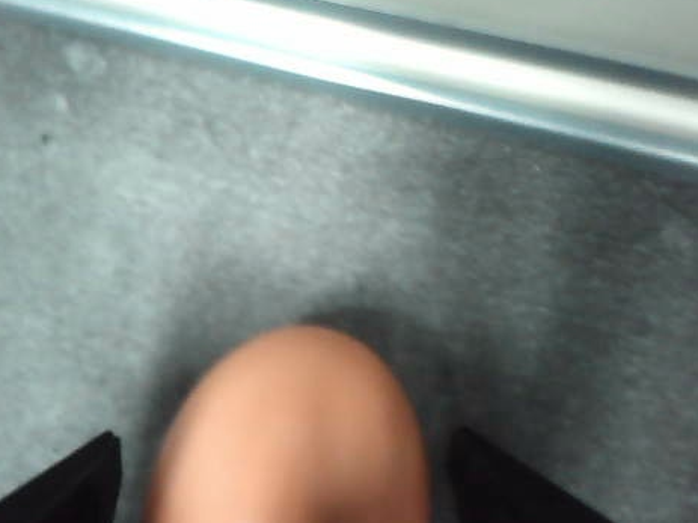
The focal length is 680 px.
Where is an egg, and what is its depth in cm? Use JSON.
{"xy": [287, 513], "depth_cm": 9.1}
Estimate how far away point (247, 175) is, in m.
0.14
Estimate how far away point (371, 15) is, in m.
0.10
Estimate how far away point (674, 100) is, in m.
0.10
